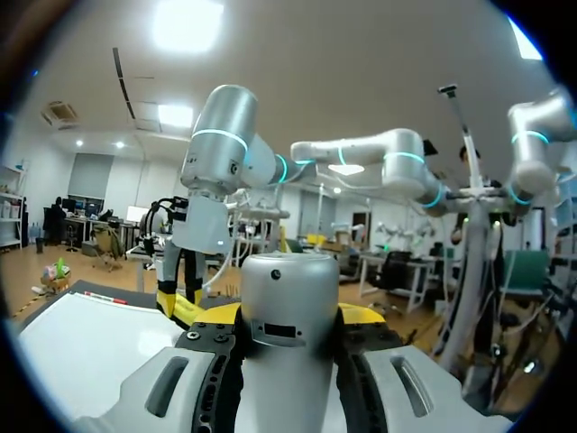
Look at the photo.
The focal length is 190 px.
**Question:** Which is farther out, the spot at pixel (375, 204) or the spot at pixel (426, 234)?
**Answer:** The spot at pixel (375, 204) lies farther out.

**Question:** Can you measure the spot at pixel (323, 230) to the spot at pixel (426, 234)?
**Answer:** Roughly 9.1 ft.

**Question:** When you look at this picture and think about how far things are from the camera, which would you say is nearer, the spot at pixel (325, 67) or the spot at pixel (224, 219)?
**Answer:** The spot at pixel (224, 219) is in front.

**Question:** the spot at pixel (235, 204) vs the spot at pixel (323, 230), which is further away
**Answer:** My answer is the spot at pixel (323, 230).

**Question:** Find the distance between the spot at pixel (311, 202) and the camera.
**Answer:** 16.4 ft or so.

